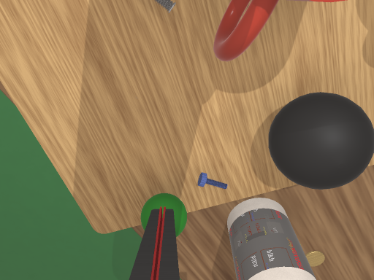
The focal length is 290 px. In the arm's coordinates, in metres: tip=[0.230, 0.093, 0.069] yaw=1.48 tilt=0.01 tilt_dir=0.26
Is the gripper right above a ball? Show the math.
Ball: at (169, 203)
Going straight down, the gripper lands at: (175, 105)
Gap right in the picture ≈ -0.006 m
Gap up in the picture ≈ -0.076 m
Picture right, in the arm's axes = (cos(yaw), sin(yaw)) = (cos(1.48), sin(1.48)) = (0.091, 0.996)
Picture up, in the arm's axes = (-sin(yaw), cos(yaw)) = (-0.996, 0.091)
Move = gap right · picture right + gap up · picture up = -0.006 · (0.091, 0.996) + (-0.076) · (-0.996, 0.091) = (0.075, -0.013) m
New position = tip + move = (0.230, 0.093) + (0.075, -0.013) = (0.305, 0.080) m
Distance to move = √(0.075² + (-0.013)²) = 0.076 m
Lined up (within 0.02 m)? 0.076 ≥ 0.02, so no
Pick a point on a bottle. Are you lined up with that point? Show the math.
Bottle: at (265, 243)
Going straight down, the gripper lands at: (175, 105)
Gap right in the picture ≈ 0.069 m
Gap up in the picture ≈ -0.093 m
Picture right, in the arm's axes = (cos(yaw), sin(yaw)) = (cos(1.48), sin(1.48)) = (0.091, 0.996)
Picture up, in the arm's axes = (-sin(yaw), cos(yaw)) = (-0.996, 0.091)
Move = gap right · picture right + gap up · picture up = 0.069 · (0.091, 0.996) + (-0.093) · (-0.996, 0.091) = (0.099, 0.060) m
New position = tip + move = (0.230, 0.093) + (0.099, 0.060) = (0.329, 0.153) m
Distance to move = √(0.099² + 0.060²) = 0.116 m
Lined up (within 0.02 m)? 0.116 ≥ 0.02, so no
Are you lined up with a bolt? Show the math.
Bolt: at (209, 182)
Going straight down, the gripper lands at: (175, 105)
Gap right in the picture ≈ 0.028 m
Gap up in the picture ≈ -0.067 m
Picture right, in the arm's axes = (cos(yaw), sin(yaw)) = (cos(1.48), sin(1.48)) = (0.091, 0.996)
Picture up, in the arm's axes = (-sin(yaw), cos(yaw)) = (-0.996, 0.091)
Move = gap right · picture right + gap up · picture up = 0.028 · (0.091, 0.996) + (-0.067) · (-0.996, 0.091) = (0.069, 0.022) m
New position = tip + move = (0.230, 0.093) + (0.069, 0.022) = (0.299, 0.115) m
Distance to move = √(0.069² + 0.022²) = 0.072 m
Lined up (within 0.02 m)? 0.072 ≥ 0.02, so no
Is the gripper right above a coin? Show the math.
Coin: at (315, 258)
Going straight down, the gripper lands at: (175, 105)
Gap right in the picture ≈ 0.141 m
Gap up in the picture ≈ -0.170 m
Picture right, in the arm's axes = (cos(yaw), sin(yaw)) = (cos(1.48), sin(1.48)) = (0.091, 0.996)
Picture up, in the arm's axes = (-sin(yaw), cos(yaw)) = (-0.996, 0.091)
Move = gap right · picture right + gap up · picture up = 0.141 · (0.091, 0.996) + (-0.170) · (-0.996, 0.091) = (0.182, 0.125) m
New position = tip + move = (0.230, 0.093) + (0.182, 0.125) = (0.412, 0.218) m
Distance to move = √(0.182² + 0.125²) = 0.221 m
Lined up (within 0.02 m)? 0.221 ≥ 0.02, so no
